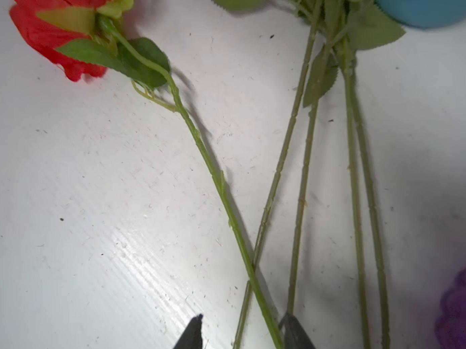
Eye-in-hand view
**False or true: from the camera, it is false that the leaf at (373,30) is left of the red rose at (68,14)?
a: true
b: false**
a

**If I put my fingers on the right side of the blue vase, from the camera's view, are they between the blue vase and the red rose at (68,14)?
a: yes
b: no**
b

